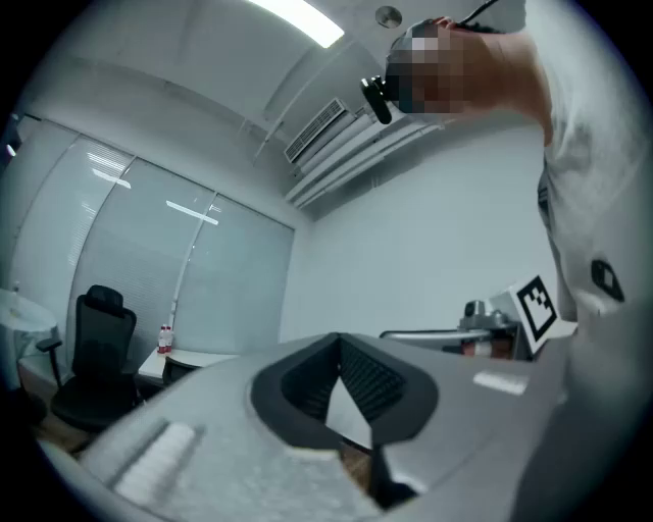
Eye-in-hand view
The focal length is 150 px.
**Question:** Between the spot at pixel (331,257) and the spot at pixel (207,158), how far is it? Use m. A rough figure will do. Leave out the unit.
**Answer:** 1.8

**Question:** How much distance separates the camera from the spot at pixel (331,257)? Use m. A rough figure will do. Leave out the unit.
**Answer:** 1.6

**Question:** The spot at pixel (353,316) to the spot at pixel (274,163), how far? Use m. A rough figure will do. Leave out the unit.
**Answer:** 2.1

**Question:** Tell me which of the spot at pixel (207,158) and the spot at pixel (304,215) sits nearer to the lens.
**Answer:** spot at pixel (207,158)

